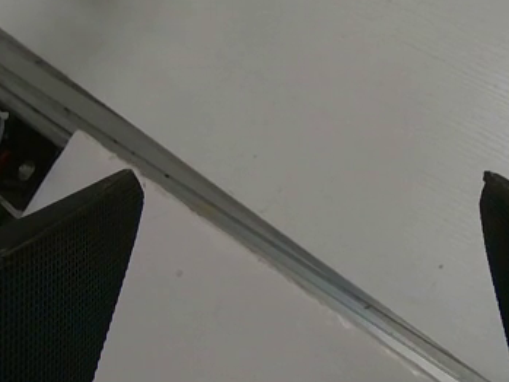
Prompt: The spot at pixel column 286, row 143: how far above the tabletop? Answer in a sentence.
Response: It's 0.0 centimetres up.

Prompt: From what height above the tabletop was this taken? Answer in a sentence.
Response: It's 36.1 centimetres up.

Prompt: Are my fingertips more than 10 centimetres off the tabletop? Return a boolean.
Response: True.

